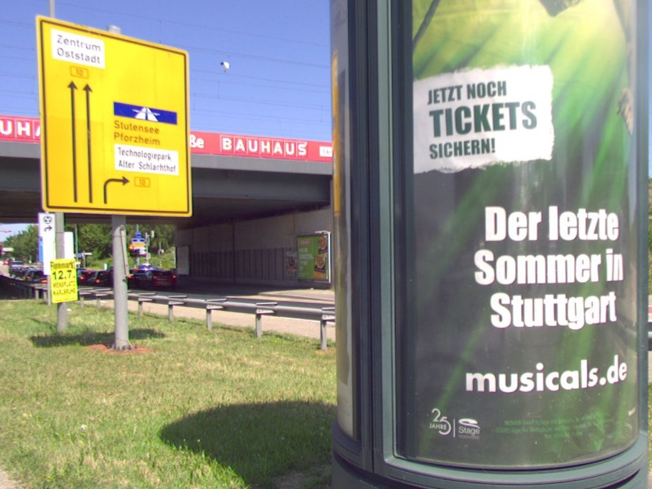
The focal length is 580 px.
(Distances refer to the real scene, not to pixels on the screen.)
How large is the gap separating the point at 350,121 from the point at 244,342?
900cm

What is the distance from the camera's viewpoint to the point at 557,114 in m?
2.10

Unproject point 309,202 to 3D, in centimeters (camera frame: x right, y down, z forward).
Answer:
(-89, -226, 3276)

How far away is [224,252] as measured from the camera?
1809 inches

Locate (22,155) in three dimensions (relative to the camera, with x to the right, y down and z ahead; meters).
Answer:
(-12.67, -3.57, 25.52)

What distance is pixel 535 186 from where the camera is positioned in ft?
6.95

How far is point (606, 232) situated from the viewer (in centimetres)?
213

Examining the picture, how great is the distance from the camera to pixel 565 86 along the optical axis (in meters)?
2.09

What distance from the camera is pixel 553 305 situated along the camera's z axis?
2.07 m

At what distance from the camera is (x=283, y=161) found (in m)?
30.8

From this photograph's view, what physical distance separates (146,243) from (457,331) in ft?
246

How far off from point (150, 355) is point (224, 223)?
39820mm

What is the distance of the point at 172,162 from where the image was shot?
10.9 m

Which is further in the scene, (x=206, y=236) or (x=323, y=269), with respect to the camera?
(x=206, y=236)

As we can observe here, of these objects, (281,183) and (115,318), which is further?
(281,183)

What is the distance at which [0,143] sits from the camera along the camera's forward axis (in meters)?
25.3

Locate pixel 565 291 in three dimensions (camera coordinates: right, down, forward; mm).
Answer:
(900, 171, 2084)

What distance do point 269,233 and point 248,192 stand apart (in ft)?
25.5

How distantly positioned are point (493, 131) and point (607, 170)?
0.47 m

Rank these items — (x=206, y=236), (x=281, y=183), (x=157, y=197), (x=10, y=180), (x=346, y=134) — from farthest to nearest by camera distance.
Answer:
(x=206, y=236) > (x=281, y=183) > (x=10, y=180) > (x=157, y=197) > (x=346, y=134)

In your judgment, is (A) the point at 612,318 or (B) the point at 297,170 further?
(B) the point at 297,170

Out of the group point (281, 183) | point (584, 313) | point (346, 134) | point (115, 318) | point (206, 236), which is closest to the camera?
point (584, 313)

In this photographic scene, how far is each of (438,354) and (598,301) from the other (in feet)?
26.3
